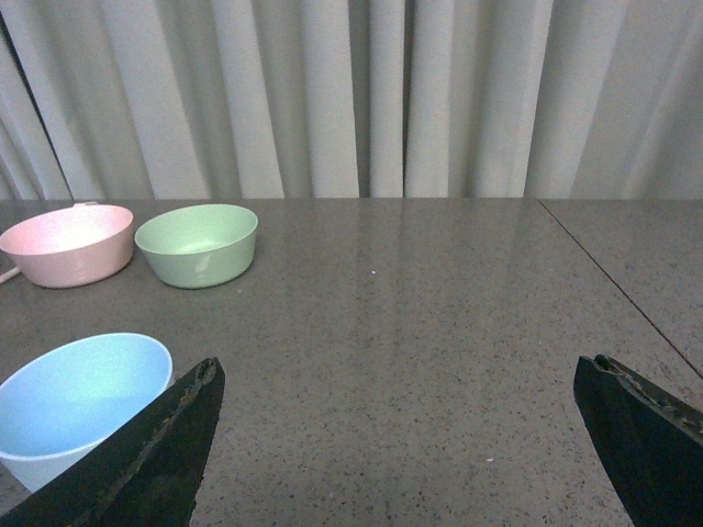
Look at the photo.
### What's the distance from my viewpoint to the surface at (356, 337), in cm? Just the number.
35.6

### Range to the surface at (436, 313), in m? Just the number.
0.383

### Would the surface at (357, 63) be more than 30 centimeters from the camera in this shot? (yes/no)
yes

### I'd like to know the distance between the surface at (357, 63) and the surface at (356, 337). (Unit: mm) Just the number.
380

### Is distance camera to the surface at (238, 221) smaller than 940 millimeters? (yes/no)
yes

